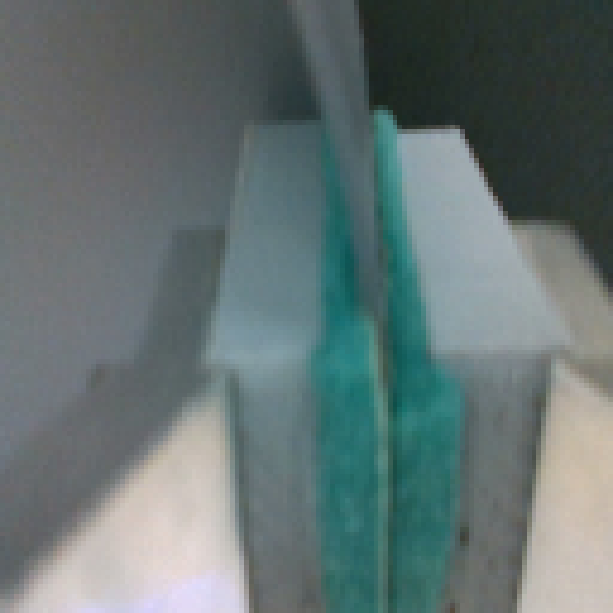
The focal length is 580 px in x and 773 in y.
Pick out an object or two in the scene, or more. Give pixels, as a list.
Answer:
- thin grey handle (332,74)

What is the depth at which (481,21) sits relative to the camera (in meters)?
0.167

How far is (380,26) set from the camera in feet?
0.555
